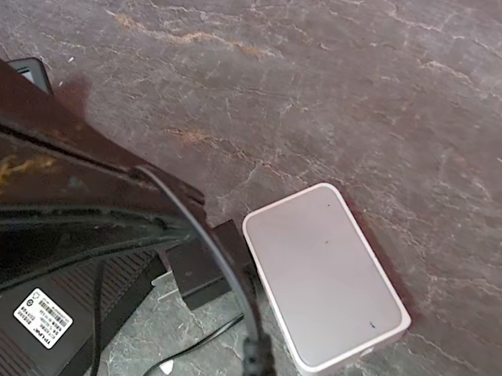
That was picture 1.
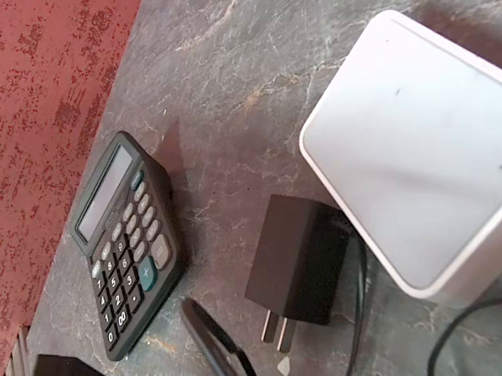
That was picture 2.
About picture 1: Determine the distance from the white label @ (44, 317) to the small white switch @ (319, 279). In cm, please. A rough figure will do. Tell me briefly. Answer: About 17 centimeters.
